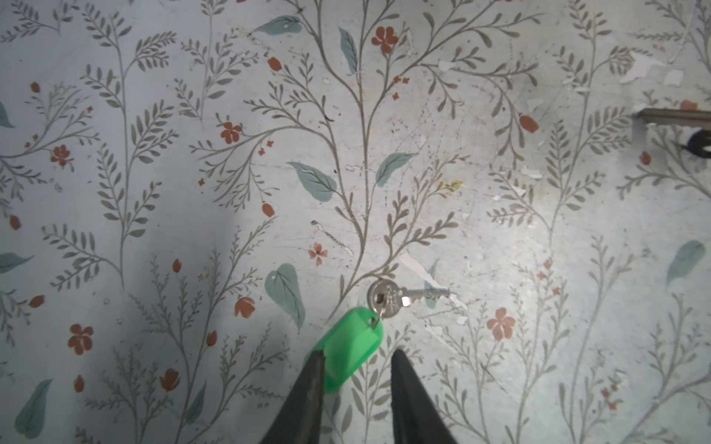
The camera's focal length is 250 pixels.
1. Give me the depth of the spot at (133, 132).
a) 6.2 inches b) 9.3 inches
a)
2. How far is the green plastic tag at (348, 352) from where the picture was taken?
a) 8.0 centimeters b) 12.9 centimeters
b)
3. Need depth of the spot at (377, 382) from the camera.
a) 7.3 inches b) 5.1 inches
b)
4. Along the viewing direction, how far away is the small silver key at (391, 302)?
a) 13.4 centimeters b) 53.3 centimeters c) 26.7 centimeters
a)
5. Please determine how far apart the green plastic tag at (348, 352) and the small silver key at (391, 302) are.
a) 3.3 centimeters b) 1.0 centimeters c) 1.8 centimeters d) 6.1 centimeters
a)
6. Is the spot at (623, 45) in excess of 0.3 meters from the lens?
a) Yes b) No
b)
